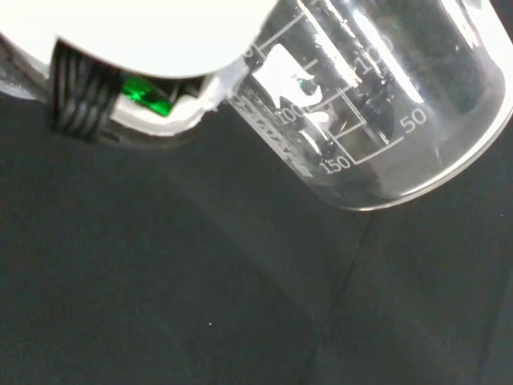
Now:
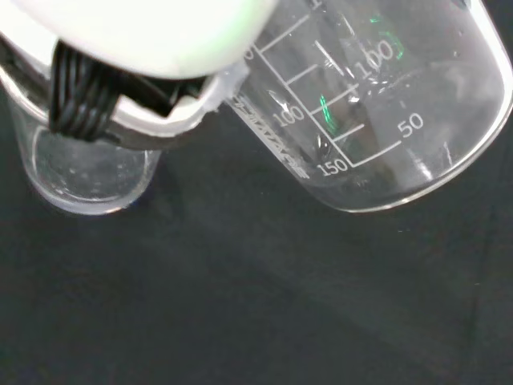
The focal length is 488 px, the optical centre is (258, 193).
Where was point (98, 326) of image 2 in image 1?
[10, 234]
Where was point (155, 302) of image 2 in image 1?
[78, 219]
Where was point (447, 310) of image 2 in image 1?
[337, 266]
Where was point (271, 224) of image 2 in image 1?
[208, 158]
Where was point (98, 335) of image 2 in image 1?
[10, 244]
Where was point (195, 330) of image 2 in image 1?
[115, 254]
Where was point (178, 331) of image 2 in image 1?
[97, 252]
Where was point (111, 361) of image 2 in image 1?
[20, 273]
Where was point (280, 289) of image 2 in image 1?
[204, 226]
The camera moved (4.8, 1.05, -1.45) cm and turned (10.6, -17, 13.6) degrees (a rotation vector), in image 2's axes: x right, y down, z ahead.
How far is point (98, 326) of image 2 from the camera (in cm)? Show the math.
Match in image 1: (10, 234)
Lens distortion: small
Corrected for the turn = (10, 234) rotated by (-10.6, 17, -13.6) degrees = (191, 357)
Shift in x = 191 − 98 = 93 px
Pixels from centre = 191 − 258 = -67 px
Depth = (focal length × move right − pixels from centre × move ahead) ÷ shift = (488 × 4.8 − (-67) × (-1.45)) ÷ 93 = (2342.4 − 97.15) ÷ 93 = 2245.25 ÷ 93 = 24.1 cm
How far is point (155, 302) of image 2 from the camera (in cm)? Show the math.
Match in image 1: (78, 219)
Lens distortion: small
Corrected for the turn = (78, 219) rotated by (-10.6, 17, -13.6) degrees = (247, 331)
Shift in x = 247 − 155 = 92 px
Pixels from centre = 247 − 258 = -11 px
Depth = (focal length × move right − pixels from centre × move ahead) ÷ shift = (488 × 4.8 − (-11) × (-1.45)) ÷ 92 = (2342.4 − 15.95) ÷ 92 = 2326.45 ÷ 92 = 25.3 cm
